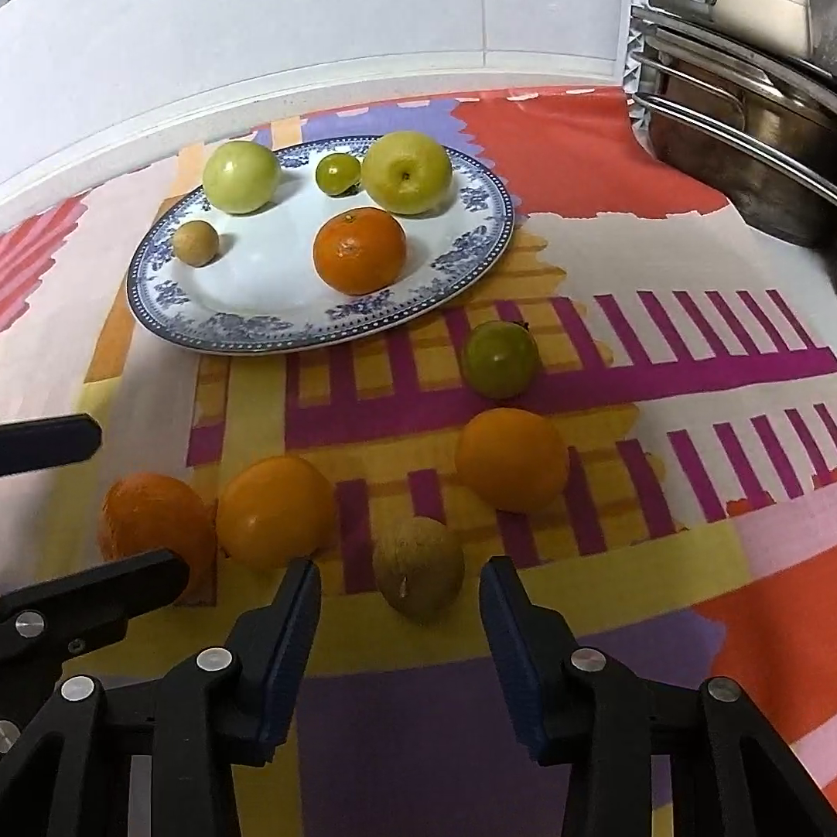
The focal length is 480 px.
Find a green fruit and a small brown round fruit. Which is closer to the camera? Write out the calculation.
Green fruit: pixel (502, 365), depth ≈ 16.2 cm
Small brown round fruit: pixel (421, 567), depth ≈ 12.1 cm
Comparison: 12.1 < 16.2
Closer: small brown round fruit
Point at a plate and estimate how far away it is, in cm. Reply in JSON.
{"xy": [261, 298], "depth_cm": 21.8}
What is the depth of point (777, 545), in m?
0.13
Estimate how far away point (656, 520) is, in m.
0.14
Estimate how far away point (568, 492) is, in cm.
15.3
